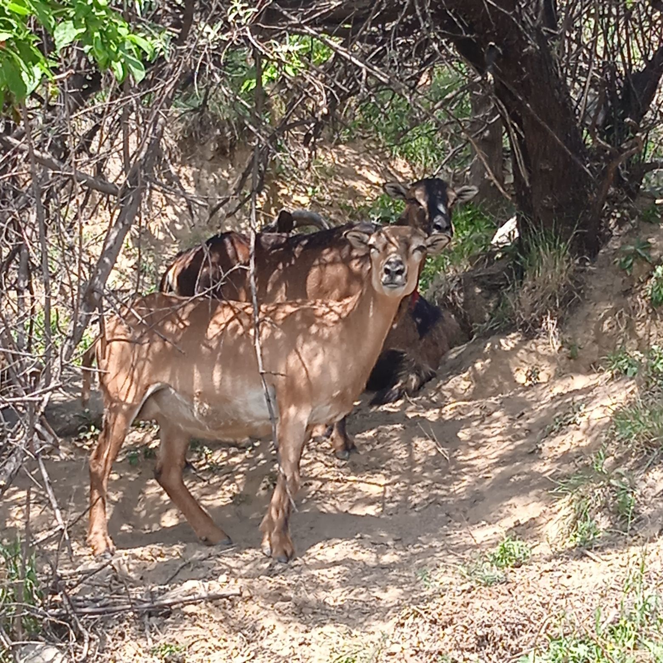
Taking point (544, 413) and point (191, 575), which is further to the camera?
point (544, 413)

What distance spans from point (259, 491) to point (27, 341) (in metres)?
2.35

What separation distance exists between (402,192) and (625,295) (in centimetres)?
208

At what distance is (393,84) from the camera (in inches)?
224

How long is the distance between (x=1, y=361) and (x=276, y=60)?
7.52 ft

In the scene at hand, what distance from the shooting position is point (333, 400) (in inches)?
266

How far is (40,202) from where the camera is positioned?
4.45 metres

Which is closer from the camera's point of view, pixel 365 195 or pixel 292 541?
pixel 292 541

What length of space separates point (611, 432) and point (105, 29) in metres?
4.06

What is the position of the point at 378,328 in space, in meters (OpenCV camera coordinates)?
(0.31, -0.02, 6.88)

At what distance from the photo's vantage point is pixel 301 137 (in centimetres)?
1392

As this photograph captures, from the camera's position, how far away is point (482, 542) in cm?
620

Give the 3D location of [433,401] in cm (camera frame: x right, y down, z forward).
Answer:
(84, 57, 860)

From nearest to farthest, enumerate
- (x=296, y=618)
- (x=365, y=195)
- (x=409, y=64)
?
(x=296, y=618)
(x=409, y=64)
(x=365, y=195)

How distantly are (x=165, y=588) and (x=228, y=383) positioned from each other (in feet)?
5.01

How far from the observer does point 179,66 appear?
202 inches

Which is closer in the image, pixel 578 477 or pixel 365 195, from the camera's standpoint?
pixel 578 477

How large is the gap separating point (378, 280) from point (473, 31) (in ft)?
7.15

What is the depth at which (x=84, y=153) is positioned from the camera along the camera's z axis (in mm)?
7488

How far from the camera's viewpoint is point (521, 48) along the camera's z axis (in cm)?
772

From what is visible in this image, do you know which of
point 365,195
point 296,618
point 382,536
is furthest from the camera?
point 365,195

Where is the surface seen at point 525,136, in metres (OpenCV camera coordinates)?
(1.56, -1.57, 8.38)

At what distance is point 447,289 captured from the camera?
10016mm
